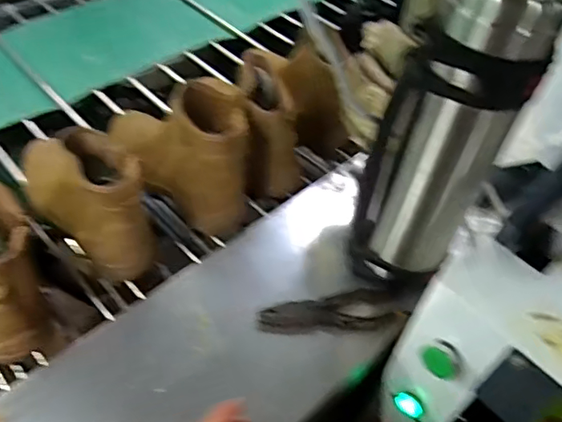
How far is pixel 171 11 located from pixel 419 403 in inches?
39.24

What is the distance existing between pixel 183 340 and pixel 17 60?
0.75 metres

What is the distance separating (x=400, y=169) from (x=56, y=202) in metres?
0.46

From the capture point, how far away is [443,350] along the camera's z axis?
57.4cm

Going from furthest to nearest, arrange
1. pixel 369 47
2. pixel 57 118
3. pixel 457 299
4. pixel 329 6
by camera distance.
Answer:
1. pixel 329 6
2. pixel 57 118
3. pixel 369 47
4. pixel 457 299

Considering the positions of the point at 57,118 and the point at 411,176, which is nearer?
the point at 411,176

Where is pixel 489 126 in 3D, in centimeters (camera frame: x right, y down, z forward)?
(20.5, -8.3, 53.3)

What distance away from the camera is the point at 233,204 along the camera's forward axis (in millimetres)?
748

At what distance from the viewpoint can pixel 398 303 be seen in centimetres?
67.3

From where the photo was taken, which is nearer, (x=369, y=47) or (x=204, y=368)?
(x=204, y=368)

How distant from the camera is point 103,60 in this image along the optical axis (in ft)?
3.55

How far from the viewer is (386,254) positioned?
2.251 ft

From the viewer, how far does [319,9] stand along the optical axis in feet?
4.43

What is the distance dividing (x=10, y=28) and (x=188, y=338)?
906 mm

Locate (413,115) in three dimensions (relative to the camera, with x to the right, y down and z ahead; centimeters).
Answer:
(13.3, -9.7, 54.3)

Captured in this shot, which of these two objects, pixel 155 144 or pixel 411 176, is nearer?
pixel 411 176

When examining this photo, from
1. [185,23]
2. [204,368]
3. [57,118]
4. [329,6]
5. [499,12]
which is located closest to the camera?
[499,12]

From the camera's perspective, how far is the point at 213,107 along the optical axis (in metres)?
0.74

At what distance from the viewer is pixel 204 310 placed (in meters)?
0.67

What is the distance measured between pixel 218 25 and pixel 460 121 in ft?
2.73

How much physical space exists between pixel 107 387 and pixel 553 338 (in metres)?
0.46

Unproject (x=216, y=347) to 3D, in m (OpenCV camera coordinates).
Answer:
(-0.077, 0.163, 0.633)

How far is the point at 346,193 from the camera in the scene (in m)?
0.83
